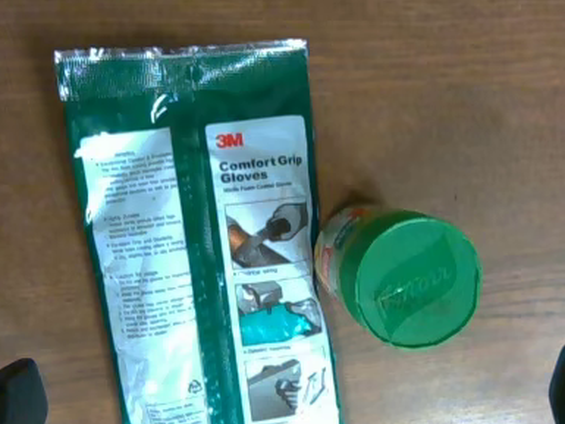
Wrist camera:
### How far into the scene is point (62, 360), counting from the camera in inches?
11.2 in

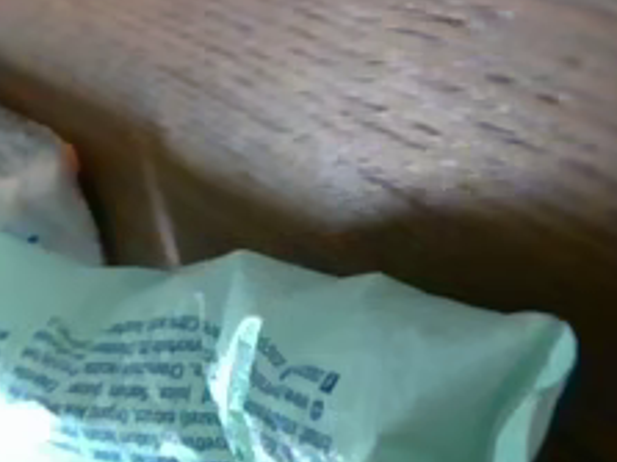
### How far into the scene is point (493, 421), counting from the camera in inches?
2.8 in

